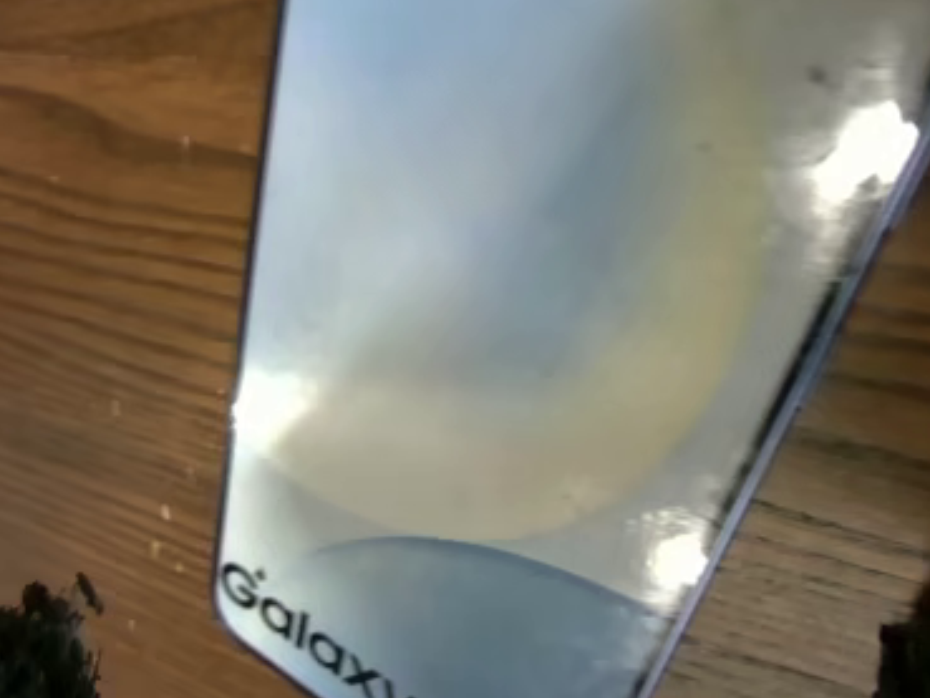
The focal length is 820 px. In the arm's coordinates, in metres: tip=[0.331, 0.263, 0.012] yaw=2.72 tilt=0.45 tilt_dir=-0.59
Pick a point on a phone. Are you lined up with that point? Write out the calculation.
Phone: at (616, 86)
Spot straight below the gripper: (559, 575)
Gap right in the picture ~ 0.004 m
Gap up in the picture ~ 0.061 m
Picture right, in the arm's axes = (cos(yaw), sin(yaw)) = (cos(2.72), sin(2.72)) = (-0.912, 0.409)
Picture up, in the arm's axes = (-sin(yaw), cos(yaw)) = (-0.409, -0.912)
Move = gap right * picture right + gap up * picture up = 0.004 * (-0.912, 0.409) + 0.061 * (-0.409, -0.912) = (-0.029, -0.054) m
New position = tip + move = (0.331, 0.263) + (-0.029, -0.054) = (0.302, 0.209) m
Length of the move = sqrt((-0.029)**2 + (-0.054)**2) = 0.061 m
Lined up (within 0.02 m)? 0.061 >= 0.02, so no
